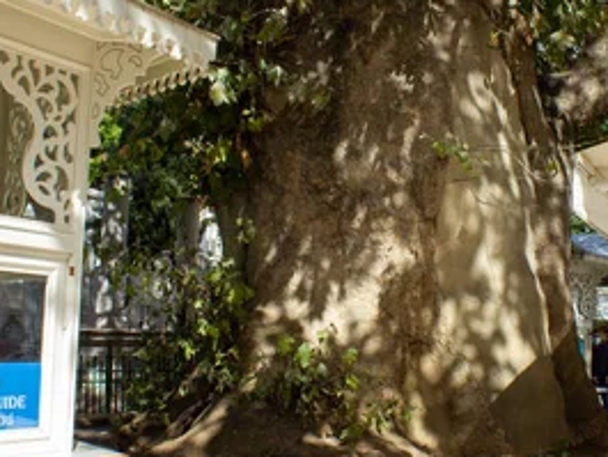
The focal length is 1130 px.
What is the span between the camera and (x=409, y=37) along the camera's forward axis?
7.86m

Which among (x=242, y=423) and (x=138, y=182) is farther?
(x=138, y=182)

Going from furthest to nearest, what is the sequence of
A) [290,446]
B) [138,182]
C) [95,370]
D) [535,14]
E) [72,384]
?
[138,182], [95,370], [535,14], [290,446], [72,384]

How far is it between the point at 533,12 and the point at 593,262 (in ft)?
49.4

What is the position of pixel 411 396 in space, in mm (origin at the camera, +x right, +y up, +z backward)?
(727, -1126, -7574)

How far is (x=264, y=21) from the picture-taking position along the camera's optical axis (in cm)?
769

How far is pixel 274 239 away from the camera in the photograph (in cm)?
794

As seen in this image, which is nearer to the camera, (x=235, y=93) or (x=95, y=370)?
(x=235, y=93)

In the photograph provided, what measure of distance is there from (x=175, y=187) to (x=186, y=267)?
64 cm

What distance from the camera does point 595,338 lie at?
24.0 m

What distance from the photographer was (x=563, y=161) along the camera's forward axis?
29.1 ft

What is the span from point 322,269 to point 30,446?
10.2 ft

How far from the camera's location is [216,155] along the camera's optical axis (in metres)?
7.98

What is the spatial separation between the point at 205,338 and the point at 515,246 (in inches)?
90.3

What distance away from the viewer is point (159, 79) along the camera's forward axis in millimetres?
5759

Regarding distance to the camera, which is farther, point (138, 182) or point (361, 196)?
point (138, 182)

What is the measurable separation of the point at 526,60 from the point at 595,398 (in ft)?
8.98

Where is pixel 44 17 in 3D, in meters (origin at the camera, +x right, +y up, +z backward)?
(-1.11, 0.91, -4.93)

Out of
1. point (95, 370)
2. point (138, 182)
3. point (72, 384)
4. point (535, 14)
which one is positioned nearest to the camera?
point (72, 384)

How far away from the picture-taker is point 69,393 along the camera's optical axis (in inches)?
202

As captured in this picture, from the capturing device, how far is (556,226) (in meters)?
8.75

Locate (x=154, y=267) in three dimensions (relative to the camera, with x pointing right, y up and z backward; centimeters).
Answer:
(-109, -29, -839)

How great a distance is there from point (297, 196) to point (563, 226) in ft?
7.63
